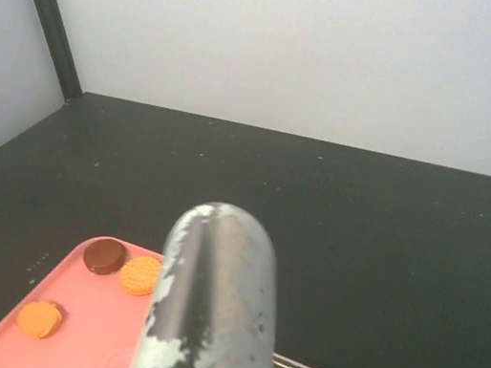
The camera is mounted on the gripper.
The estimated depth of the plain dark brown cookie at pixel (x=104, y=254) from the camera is 45 centimetres.
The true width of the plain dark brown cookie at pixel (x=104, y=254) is 5 centimetres.
